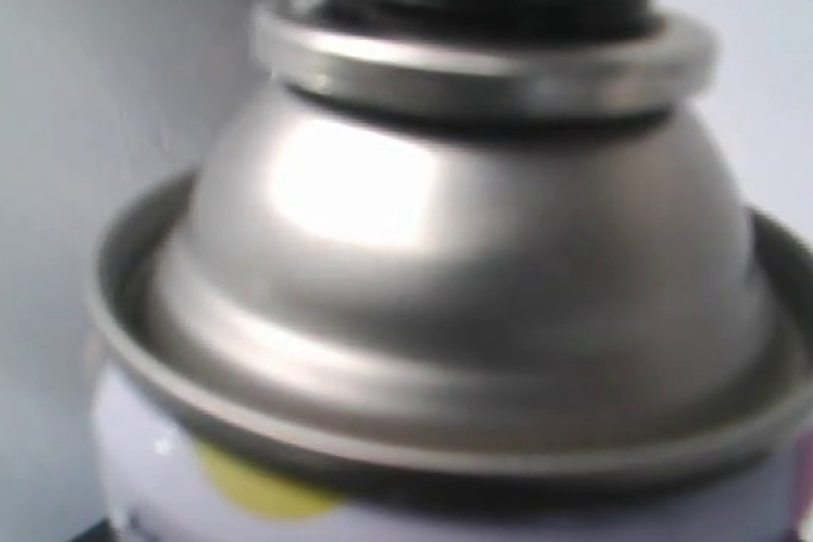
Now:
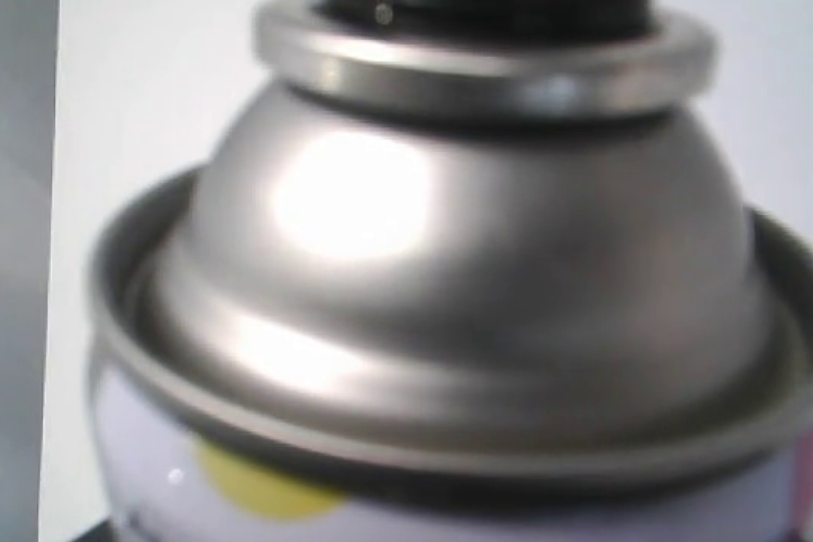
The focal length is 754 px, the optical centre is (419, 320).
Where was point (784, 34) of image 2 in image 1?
out of view
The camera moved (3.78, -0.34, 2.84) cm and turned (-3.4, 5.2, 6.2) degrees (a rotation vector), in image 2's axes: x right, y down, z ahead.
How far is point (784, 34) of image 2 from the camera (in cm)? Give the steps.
Same point in image 1: out of view, so can't triangulate
Estimated depth: about 12.6 cm
